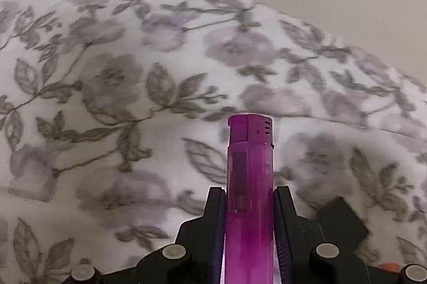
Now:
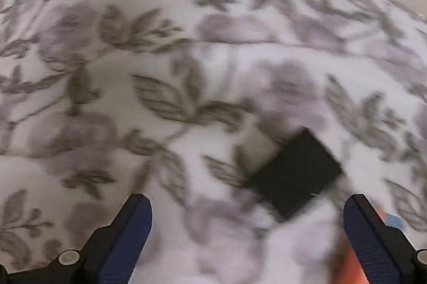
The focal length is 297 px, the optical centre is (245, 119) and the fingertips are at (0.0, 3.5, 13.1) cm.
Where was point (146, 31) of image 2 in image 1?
[193, 95]
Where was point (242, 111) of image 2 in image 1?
[283, 179]
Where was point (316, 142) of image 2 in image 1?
[348, 208]
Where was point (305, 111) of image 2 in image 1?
[335, 180]
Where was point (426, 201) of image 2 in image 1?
out of view
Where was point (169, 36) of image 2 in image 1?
[215, 103]
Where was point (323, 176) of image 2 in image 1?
[354, 237]
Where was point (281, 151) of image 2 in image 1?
[317, 215]
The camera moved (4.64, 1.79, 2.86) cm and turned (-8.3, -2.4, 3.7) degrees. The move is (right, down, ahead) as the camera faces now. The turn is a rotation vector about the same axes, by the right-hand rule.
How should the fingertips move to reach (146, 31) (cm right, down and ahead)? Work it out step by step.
Match in image 1: (193, 95)
Lens distortion: too large to triangulate
Depth by eye ~ 23.8 cm
Right of the camera ~ -8.6 cm
Down from the camera ~ -7.7 cm
From the fingertips = (right, down, depth) - fingertips = (-8.6, -7.7, 23.8) - (0.0, 3.5, 13.1) = (-8.6, -11.2, 10.7) cm
Between the fingers? no
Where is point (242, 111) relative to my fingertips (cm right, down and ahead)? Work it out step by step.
Match in image 1: (283, 179)
Lens distortion: small
Without the rotation = (283, 179) rotated by (8.3, 2.4, -3.7) degrees = (297, 133)
Disparity in x = 297 - 242 = 55 px
Pixels from centre = 297 - 245 = 52 px
Depth = (focal length * move right - pixels from centre * move ahead) / disparity = (297 * 4.64 - 52 * 2.86) / 55 = (1378.08 - 148.72) / 55 = 1229.36 / 55 = 22.4 cm
Right of the camera = (x - centre x) * depth / focal length = (242 - 245) * 22.4 / 297 = -0.2 cm
Down from the camera = (y - centre y) * depth / focal length = (111 - 119) * 22.4 / 297 = -0.6 cm
From the fingertips = (right, down, depth) - fingertips = (-0.2, -0.6, 22.4) - (0.0, 3.5, 13.1) = (-0.2, -4.1, 9.3) cm
Between the fingers? no
